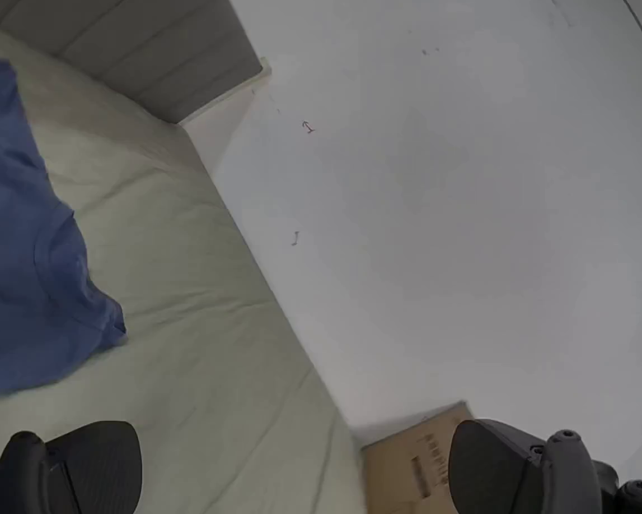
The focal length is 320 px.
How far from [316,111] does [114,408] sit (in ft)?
3.54

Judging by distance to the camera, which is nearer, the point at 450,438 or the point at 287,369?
the point at 287,369

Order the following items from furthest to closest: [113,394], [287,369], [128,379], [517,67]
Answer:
[517,67] > [287,369] > [128,379] > [113,394]

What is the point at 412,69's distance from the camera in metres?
1.04

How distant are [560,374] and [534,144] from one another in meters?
1.02

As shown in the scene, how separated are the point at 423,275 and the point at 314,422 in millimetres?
644

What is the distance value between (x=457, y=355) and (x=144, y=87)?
4.588ft

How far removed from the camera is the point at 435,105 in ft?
3.47

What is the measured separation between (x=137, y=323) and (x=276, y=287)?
774 millimetres

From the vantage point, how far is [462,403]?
1184 mm

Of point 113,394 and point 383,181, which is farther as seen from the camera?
point 383,181

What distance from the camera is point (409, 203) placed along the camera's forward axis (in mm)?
1102

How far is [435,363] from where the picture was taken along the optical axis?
3.841 ft

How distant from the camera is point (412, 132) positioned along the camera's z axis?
1072 mm

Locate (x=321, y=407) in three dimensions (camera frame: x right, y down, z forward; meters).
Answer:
(0.007, 0.465, 0.915)

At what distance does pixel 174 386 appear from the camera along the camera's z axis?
1.231 feet

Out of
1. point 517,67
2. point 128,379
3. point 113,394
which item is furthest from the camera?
point 517,67

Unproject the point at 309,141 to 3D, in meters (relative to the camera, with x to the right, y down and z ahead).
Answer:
(-0.035, -0.409, 1.084)

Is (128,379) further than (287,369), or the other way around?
(287,369)

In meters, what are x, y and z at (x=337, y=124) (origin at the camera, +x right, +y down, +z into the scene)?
(0.065, -0.472, 1.075)

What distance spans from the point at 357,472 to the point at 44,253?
103.9 cm

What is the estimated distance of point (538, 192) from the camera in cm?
107.6

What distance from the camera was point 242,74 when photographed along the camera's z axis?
936mm
